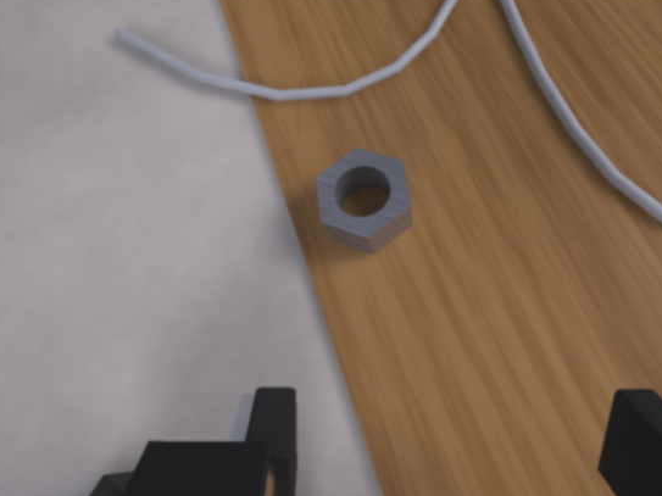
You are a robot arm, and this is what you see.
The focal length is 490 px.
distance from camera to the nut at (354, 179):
186 mm
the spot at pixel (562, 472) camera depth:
148 mm
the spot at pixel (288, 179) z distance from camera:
201 mm
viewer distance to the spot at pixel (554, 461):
149 mm
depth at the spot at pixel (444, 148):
193 mm
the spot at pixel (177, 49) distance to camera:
243 mm
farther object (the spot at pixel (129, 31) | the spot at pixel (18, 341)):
The spot at pixel (129, 31)
